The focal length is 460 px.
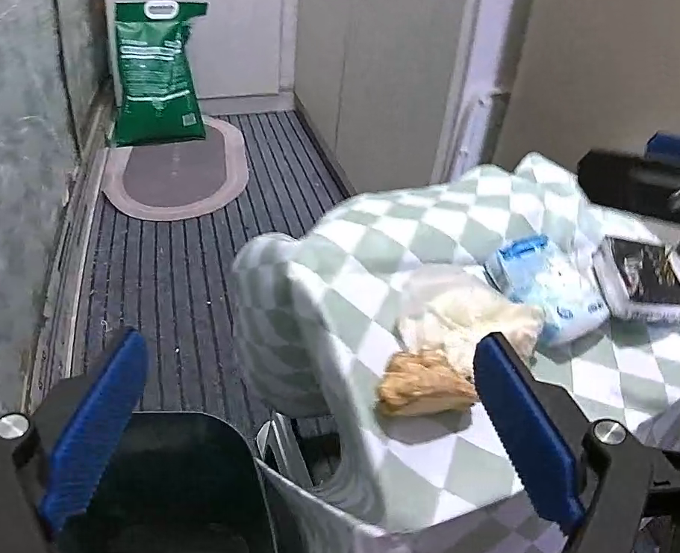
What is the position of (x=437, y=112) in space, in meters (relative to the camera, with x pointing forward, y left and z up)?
(0.635, -0.147, 0.237)

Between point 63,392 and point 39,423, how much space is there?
0.010m

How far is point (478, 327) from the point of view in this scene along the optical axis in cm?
23.0

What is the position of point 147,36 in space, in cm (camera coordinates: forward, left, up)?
(106.3, 53.3, 65.4)

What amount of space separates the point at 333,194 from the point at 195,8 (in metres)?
0.679

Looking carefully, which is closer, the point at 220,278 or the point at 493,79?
the point at 493,79

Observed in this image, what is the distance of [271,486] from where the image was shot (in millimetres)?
331

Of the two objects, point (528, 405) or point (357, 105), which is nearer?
point (528, 405)

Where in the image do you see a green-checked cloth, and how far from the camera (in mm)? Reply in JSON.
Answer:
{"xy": [423, 470], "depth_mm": 179}

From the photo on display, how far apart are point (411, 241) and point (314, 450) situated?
1.506ft

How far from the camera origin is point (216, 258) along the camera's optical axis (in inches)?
35.76

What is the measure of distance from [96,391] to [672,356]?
0.972 ft

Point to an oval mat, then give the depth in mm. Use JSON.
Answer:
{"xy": [177, 171], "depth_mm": 1114}

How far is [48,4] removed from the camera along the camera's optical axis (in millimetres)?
594

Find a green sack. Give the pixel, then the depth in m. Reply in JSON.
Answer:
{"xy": [158, 74], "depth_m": 1.109}

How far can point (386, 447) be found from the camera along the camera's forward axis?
182mm

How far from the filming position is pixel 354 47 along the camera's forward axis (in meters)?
0.879

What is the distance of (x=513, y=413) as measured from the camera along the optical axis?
95 millimetres

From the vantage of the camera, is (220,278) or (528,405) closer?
(528,405)

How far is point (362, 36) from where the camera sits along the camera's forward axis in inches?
32.87

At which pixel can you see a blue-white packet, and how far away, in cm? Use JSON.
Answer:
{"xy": [546, 287], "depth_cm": 26.1}

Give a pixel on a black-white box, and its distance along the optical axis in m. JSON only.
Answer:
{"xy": [647, 276], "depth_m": 0.241}

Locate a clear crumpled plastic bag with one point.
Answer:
(460, 313)
